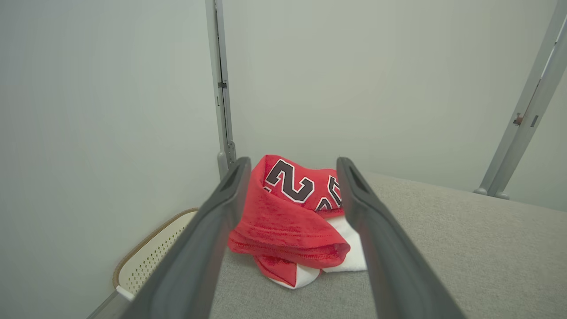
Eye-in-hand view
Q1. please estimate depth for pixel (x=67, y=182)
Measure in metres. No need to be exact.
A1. Looks like 0.39 metres.

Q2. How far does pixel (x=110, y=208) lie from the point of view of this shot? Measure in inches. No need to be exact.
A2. That's 19 inches.

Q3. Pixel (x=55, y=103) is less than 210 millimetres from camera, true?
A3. no

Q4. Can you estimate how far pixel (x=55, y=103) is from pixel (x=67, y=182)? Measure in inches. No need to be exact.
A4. Roughly 6 inches.

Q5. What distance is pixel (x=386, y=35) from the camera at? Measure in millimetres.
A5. The depth is 627 millimetres.

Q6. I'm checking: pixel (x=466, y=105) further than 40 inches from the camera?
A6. no

